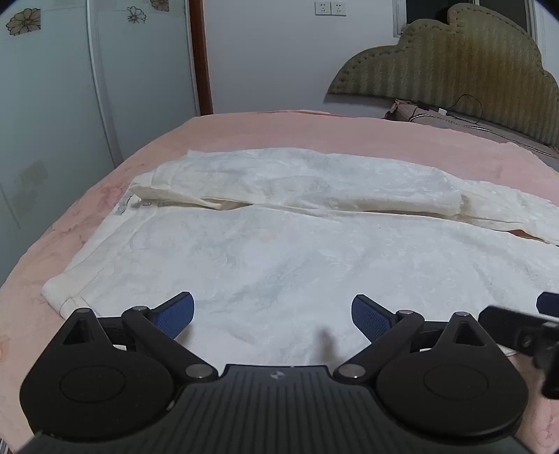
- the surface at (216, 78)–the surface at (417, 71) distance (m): 1.200
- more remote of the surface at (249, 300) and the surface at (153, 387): surface at (249, 300)
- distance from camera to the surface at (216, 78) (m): 1.382
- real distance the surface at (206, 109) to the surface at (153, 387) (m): 1.719
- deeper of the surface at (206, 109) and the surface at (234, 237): surface at (206, 109)
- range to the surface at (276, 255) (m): 0.243
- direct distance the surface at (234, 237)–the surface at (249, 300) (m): 0.083
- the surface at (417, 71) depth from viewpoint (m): 1.090
